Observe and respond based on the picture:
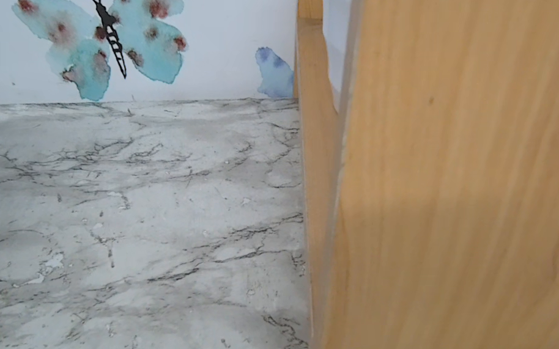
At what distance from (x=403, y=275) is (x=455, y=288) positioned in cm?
1.6

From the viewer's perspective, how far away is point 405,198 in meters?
0.095

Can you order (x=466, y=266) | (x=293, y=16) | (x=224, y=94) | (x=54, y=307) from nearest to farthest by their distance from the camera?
(x=466, y=266), (x=54, y=307), (x=293, y=16), (x=224, y=94)

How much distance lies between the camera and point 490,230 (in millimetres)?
99

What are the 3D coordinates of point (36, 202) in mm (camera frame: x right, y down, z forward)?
(-171, 20, 303)

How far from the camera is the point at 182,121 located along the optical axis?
0.410m

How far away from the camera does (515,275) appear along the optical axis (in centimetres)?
10.6

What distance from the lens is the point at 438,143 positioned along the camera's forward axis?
0.089 m

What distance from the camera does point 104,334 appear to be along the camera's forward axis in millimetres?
219

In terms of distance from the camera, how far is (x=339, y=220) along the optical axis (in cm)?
9.8

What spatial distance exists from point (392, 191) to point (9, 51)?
1.448ft

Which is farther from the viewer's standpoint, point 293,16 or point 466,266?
point 293,16

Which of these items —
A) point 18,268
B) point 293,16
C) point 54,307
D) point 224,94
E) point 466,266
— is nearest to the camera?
point 466,266

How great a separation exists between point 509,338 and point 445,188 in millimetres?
59

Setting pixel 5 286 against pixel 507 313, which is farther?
pixel 5 286

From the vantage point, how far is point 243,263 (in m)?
0.263

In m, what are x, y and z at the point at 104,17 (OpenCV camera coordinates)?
(-0.161, -0.134, 0.412)

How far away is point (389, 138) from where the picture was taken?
8.8cm

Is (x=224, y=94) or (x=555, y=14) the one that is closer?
(x=555, y=14)

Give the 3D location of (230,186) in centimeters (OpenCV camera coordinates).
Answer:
(-3.7, 1.0, 32.9)

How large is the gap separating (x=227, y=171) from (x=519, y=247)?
0.266 m

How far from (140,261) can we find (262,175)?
122 millimetres

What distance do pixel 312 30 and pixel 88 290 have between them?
10.78 inches
